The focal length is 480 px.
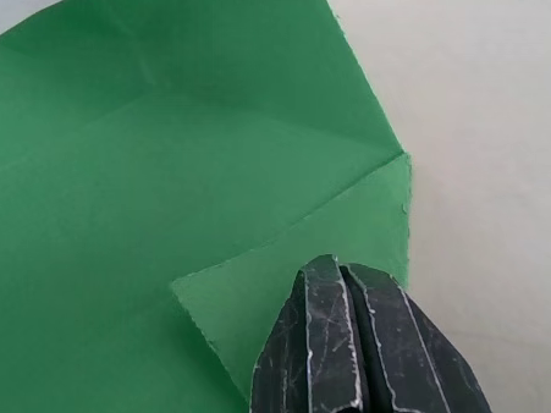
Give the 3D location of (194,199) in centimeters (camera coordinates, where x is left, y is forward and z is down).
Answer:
(2.0, 12.4, -0.2)

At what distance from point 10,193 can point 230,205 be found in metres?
0.061

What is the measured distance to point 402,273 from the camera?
0.364 ft

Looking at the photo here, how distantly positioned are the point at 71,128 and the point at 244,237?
0.217ft

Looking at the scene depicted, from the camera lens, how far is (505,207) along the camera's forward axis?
0.406ft

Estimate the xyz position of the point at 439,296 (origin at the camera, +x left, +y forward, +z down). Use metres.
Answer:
(-0.038, 0.107, 0.021)

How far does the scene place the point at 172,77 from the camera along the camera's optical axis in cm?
15.3

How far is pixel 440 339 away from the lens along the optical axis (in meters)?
0.067

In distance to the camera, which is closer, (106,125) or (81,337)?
(81,337)

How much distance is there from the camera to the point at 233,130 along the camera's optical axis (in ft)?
0.447

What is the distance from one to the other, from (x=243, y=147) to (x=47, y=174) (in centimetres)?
5.5

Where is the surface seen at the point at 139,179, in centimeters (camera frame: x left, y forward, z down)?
(3.6, 13.1, -0.7)

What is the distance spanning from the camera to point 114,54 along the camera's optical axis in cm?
16.0

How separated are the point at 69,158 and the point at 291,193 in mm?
65

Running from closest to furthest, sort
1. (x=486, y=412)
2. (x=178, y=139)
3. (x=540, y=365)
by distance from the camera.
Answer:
1. (x=486, y=412)
2. (x=540, y=365)
3. (x=178, y=139)

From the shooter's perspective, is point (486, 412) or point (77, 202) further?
point (77, 202)

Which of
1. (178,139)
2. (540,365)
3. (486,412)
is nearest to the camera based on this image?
(486,412)

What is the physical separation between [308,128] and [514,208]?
60 millimetres

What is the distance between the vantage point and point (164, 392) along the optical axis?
0.093m

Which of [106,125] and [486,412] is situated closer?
[486,412]

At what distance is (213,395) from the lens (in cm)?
9.0

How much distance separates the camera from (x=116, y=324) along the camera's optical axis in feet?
0.342

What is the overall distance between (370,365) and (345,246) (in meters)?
0.049
